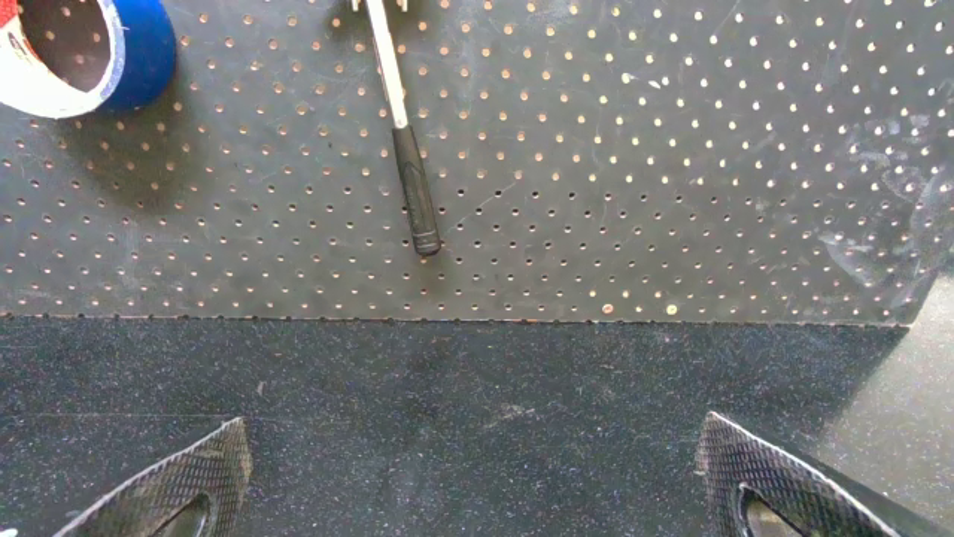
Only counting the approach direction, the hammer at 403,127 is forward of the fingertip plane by two hundred forty millimetres.
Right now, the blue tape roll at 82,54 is three hundred forty-two millimetres from the gripper tips.
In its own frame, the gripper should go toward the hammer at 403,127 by forty-nine millimetres to the left and nine millimetres up.
